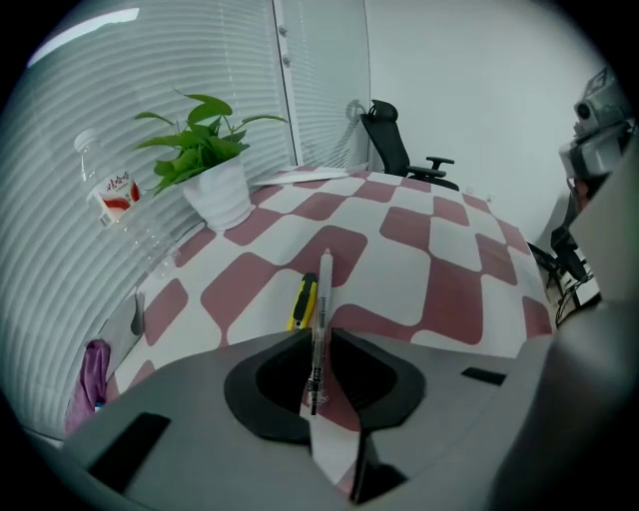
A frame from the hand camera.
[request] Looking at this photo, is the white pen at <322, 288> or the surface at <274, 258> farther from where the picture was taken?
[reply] surface at <274, 258>
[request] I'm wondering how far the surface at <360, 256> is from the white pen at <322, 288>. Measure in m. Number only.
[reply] 0.058
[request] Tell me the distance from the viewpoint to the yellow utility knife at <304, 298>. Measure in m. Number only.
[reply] 0.123
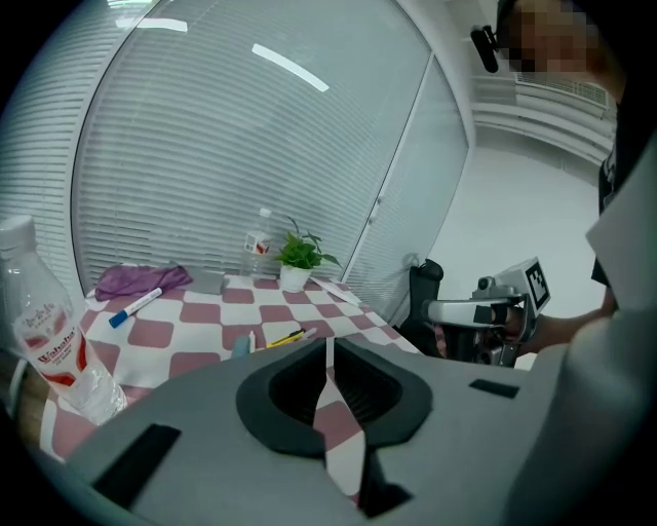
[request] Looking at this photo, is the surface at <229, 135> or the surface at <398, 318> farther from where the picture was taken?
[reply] surface at <398, 318>
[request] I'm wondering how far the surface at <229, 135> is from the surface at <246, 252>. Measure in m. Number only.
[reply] 0.338
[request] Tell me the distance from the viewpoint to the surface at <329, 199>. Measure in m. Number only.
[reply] 0.588
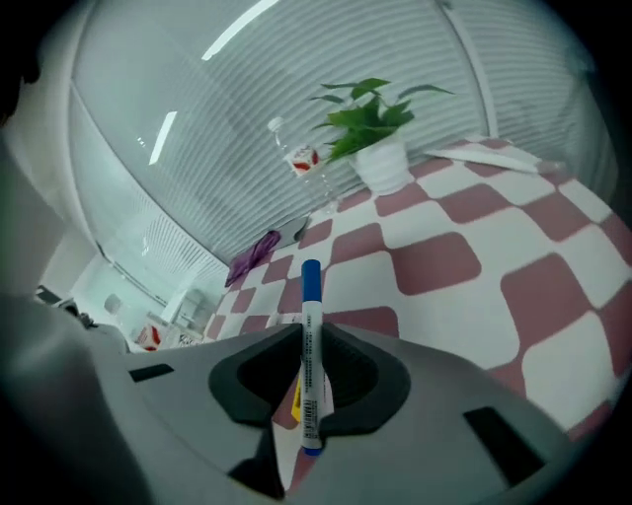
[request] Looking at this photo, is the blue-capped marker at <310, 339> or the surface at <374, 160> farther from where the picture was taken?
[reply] surface at <374, 160>
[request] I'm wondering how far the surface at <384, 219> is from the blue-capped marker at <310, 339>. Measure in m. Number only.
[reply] 0.196
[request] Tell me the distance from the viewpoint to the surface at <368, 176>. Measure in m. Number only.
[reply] 0.233
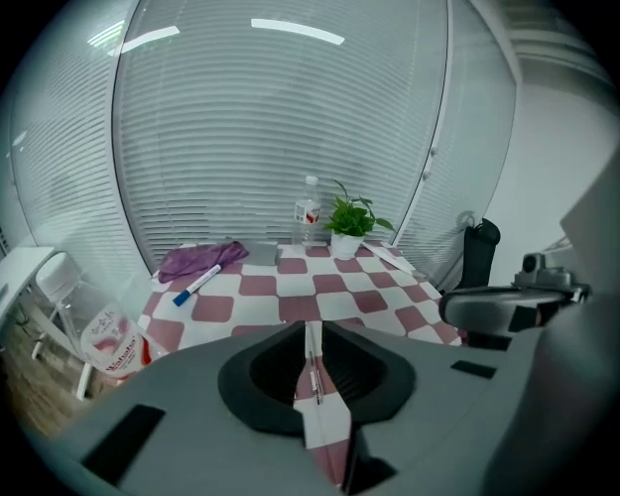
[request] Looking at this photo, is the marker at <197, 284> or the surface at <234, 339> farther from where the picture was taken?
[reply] marker at <197, 284>
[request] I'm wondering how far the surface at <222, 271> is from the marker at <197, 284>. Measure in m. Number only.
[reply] 0.074
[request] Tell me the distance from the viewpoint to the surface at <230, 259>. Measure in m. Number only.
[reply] 0.379
